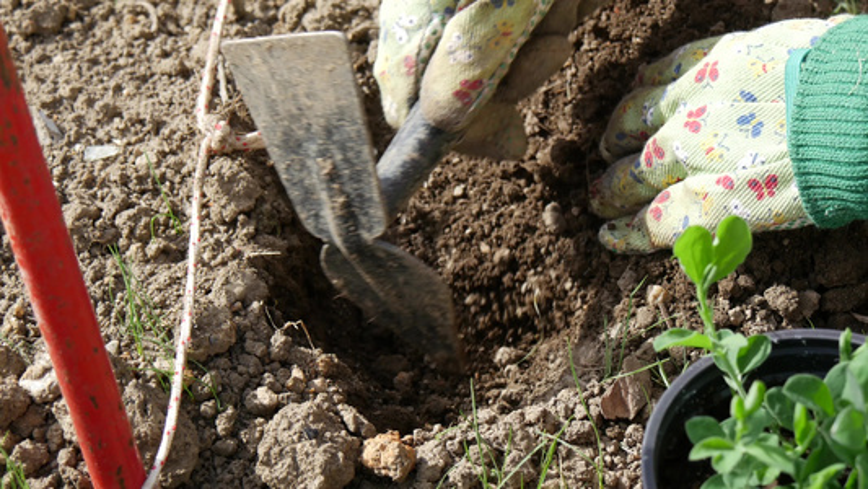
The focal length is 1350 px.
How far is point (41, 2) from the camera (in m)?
0.951
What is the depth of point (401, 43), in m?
0.752
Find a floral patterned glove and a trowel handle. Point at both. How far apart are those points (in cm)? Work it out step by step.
Floral patterned glove: at (705, 140), depth ≈ 74.9 cm
Trowel handle: at (411, 160), depth ≈ 71.6 cm
Difference in the image plane ≈ 16.3 cm
Depth difference = 74.9 - 71.6 = 3.3 cm
Distance = sqrt(difference in the image plane^2 + depth difference^2) = sqrt(16.3^2 + 3.3^2) = 16.6 cm
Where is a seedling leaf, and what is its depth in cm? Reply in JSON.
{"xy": [730, 246], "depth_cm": 56.8}
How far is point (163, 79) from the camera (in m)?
0.909
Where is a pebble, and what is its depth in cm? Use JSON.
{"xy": [388, 457], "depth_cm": 70.6}
